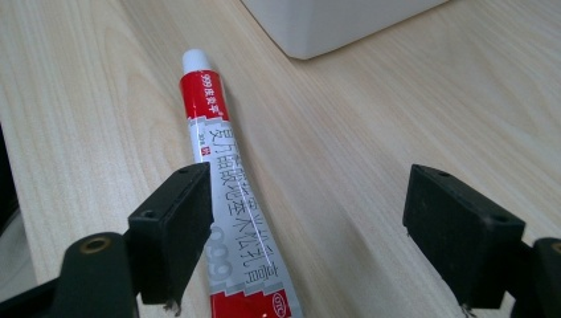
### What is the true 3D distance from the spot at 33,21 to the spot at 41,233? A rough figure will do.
approx. 14 cm

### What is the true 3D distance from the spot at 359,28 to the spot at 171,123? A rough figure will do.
approx. 12 cm

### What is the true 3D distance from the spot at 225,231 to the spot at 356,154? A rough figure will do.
approx. 7 cm

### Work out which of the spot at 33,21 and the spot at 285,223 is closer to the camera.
the spot at 285,223

